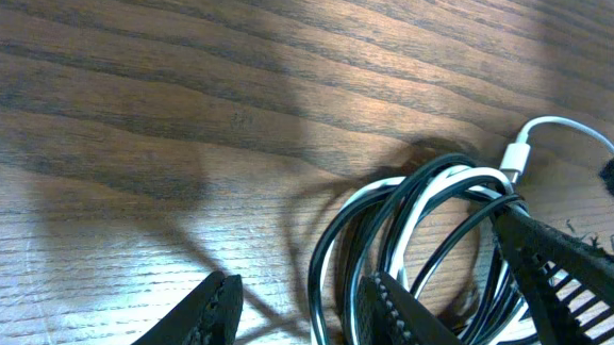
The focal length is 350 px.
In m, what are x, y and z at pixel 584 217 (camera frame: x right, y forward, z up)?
(0.174, 0.218, -0.028)

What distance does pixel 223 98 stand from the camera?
0.115 metres

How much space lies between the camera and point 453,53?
15.3 cm

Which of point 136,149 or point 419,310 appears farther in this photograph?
point 136,149

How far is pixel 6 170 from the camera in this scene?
9.4 cm

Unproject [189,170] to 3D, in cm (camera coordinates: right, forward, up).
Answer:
(-3.9, 11.4, 0.1)

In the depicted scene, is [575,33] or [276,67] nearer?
[276,67]

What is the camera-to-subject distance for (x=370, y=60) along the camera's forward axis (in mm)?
136

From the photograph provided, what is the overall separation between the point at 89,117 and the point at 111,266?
0.154 feet

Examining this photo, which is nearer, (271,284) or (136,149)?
(136,149)

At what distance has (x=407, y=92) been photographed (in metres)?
0.146

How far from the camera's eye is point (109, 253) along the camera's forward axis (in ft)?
0.354

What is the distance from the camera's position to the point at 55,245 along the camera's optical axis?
10.1 centimetres

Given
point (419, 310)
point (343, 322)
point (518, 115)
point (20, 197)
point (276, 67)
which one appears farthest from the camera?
point (518, 115)

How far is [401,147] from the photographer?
0.489 feet

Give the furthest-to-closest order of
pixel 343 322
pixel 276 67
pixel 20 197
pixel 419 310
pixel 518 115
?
pixel 518 115
pixel 343 322
pixel 276 67
pixel 20 197
pixel 419 310

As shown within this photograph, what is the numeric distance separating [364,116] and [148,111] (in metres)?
0.079

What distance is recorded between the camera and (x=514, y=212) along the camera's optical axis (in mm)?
151

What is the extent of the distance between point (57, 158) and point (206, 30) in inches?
2.32

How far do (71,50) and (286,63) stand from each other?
6.5cm

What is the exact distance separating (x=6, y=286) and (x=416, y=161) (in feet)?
0.497

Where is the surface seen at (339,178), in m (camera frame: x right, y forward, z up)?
(0.013, 0.139, -0.002)

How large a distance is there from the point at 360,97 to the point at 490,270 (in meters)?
0.112
